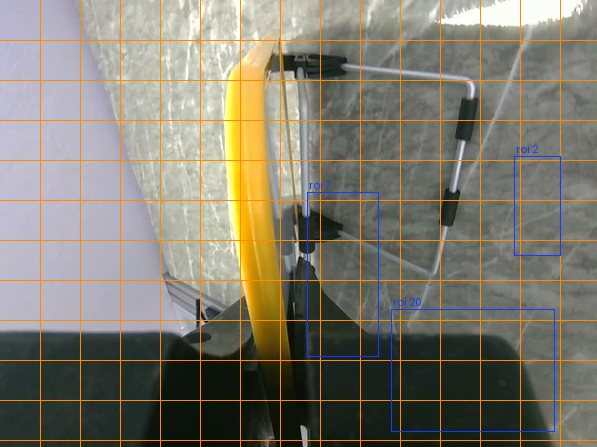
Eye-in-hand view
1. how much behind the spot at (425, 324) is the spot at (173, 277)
47.0 centimeters
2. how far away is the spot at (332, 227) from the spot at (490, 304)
15.2 centimeters
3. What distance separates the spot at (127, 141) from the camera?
69.3 centimeters
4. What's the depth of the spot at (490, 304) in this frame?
27.6 centimeters
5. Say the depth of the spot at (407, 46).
24.8 centimeters
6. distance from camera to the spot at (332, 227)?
36.0 centimeters
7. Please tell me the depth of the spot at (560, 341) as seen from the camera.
24.9 centimeters
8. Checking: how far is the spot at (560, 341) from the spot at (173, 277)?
72.1 centimeters
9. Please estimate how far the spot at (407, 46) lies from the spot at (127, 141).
60.5 centimeters
